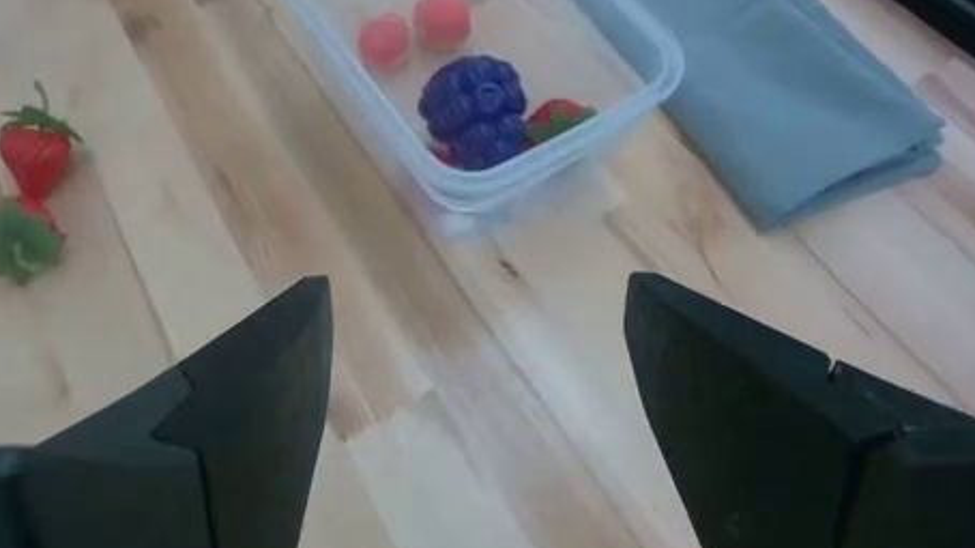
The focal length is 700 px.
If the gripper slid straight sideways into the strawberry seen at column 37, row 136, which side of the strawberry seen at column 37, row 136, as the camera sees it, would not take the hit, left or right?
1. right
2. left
2
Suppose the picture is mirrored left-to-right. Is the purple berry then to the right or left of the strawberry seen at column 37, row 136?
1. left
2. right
1
